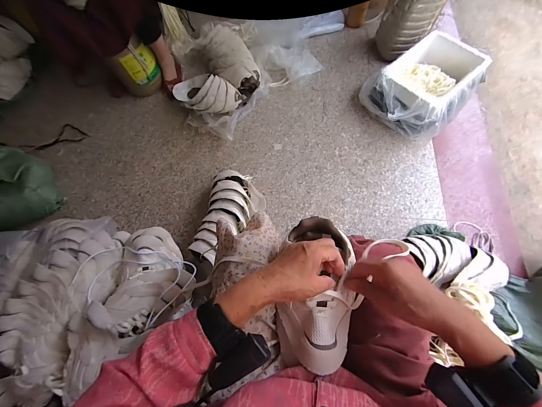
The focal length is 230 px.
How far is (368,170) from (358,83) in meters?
0.452

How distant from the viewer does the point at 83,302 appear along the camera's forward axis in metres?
0.561

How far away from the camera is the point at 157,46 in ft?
3.365

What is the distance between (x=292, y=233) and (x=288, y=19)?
1239mm

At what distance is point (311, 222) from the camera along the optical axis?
15.80 inches

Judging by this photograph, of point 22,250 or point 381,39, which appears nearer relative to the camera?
point 22,250

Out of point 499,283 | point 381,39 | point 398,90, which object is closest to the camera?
point 499,283

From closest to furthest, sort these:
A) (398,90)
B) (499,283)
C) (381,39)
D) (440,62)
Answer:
1. (499,283)
2. (398,90)
3. (440,62)
4. (381,39)

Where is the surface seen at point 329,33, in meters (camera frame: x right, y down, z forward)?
(0.308, -0.896, 1.220)

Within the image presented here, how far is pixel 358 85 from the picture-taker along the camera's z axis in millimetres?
1070

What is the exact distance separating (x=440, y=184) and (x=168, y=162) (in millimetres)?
1089

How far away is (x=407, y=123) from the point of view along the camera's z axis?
887 mm

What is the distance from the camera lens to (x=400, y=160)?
921 mm

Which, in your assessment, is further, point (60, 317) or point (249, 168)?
point (249, 168)

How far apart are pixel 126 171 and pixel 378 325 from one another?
3.366 feet

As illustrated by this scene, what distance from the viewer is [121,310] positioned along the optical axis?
51.6 centimetres

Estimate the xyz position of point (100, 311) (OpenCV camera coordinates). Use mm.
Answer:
(-366, 232, 498)

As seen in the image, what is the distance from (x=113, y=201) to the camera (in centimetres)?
90.7

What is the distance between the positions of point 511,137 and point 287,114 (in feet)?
3.109

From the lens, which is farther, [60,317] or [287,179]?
[287,179]

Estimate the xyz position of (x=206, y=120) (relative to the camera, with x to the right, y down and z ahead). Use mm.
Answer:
(-281, -362, 1009)

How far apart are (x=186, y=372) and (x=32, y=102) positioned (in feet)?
5.056

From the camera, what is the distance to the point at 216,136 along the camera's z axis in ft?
3.355
